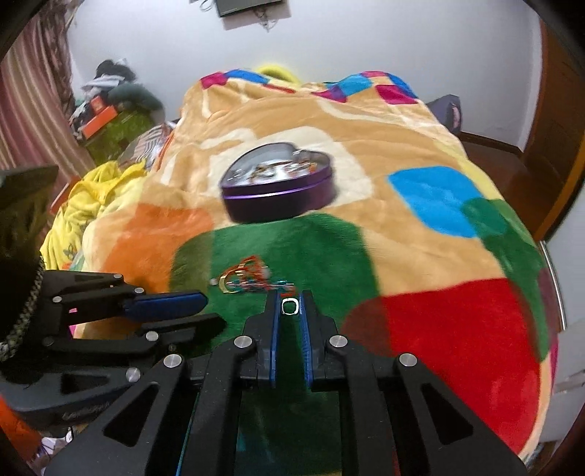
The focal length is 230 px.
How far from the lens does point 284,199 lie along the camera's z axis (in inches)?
6.85

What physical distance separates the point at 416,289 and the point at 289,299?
0.249 ft

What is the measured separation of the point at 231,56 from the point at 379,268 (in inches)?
62.16

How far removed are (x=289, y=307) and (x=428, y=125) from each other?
1.832ft

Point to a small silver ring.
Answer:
(289, 307)

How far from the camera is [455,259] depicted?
12.1cm

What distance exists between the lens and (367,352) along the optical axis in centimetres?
6.9

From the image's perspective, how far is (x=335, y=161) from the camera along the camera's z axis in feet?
0.76

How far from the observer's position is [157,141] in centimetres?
88.5

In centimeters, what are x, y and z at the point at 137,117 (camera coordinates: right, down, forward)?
(-113.4, -95.9, 127.1)

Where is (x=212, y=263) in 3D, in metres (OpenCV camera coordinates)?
(-0.056, 0.016, 0.170)

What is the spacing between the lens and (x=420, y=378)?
0.171 feet

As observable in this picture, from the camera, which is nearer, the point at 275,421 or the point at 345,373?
the point at 345,373

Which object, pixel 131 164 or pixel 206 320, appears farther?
pixel 131 164

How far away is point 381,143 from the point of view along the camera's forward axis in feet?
0.78

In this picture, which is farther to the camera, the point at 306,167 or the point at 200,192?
the point at 200,192

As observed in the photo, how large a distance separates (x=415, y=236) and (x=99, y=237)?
279 millimetres

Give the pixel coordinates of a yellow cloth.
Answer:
[91,198]

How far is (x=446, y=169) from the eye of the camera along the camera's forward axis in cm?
19.1
